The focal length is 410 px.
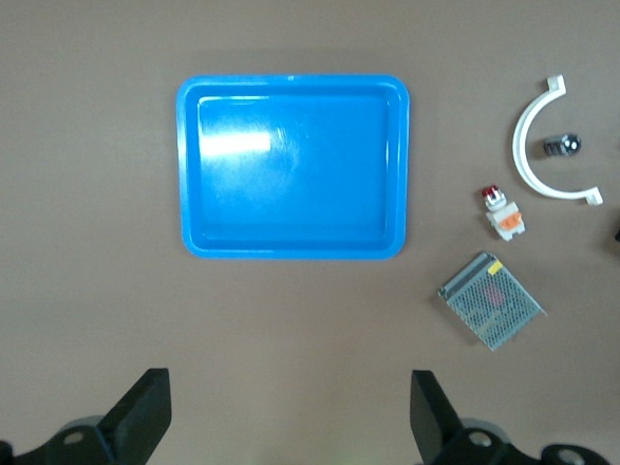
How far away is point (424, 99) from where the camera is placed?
1.999 feet

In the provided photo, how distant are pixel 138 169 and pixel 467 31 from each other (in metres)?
0.53

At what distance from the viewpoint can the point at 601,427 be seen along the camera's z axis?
0.67m

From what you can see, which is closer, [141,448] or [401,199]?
[141,448]

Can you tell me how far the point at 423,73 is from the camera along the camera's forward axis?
0.60 m

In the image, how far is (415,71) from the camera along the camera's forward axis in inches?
23.79

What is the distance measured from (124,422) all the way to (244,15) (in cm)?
61.2

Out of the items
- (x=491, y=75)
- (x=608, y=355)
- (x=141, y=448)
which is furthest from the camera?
(x=608, y=355)

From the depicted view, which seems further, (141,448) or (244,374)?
(244,374)

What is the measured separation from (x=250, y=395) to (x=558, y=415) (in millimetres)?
516

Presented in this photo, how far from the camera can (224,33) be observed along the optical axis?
1.981 ft

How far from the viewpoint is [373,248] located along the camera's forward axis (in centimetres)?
62.8

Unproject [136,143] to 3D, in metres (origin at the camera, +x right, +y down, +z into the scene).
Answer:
(-0.264, -0.136, 0.628)

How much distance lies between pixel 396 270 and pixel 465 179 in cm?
17.5

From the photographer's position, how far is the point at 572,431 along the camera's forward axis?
0.67 metres

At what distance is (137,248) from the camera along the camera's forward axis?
0.65 meters

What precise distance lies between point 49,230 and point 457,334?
2.210ft

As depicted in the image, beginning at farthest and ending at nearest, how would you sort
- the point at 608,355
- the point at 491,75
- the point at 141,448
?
the point at 608,355
the point at 491,75
the point at 141,448

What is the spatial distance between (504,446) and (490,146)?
1.941 feet

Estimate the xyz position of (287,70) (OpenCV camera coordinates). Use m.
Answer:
(-0.033, -0.240, 0.608)

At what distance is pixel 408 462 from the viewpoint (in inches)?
27.05

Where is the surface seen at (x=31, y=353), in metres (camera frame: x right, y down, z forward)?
(-0.462, 0.201, 0.676)
